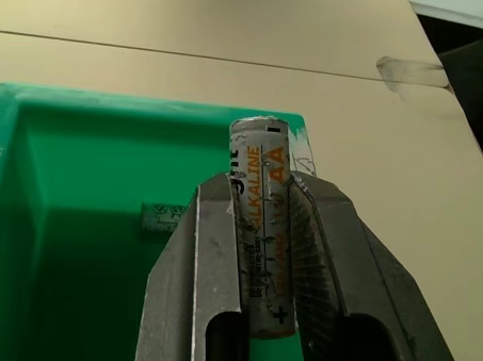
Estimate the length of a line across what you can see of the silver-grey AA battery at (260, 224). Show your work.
Actual size ≈ 4.8 cm
Edges: (257, 117), (265, 337)
Size in the image = √((265 − 257)² + (337 − 117)²) = 220 px
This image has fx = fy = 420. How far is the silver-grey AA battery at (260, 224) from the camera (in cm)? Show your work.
Depth = focal length × actual size / size in the image = 420 × 4.8 / 220 = 9.2 cm
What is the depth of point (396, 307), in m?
0.060
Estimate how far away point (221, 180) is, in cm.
8.9
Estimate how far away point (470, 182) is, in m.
0.297
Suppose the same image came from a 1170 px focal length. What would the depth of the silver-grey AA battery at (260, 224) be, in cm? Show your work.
Depth = focal length × actual size / size in the image = 1170 × 4.8 / 220 = 25.5 cm
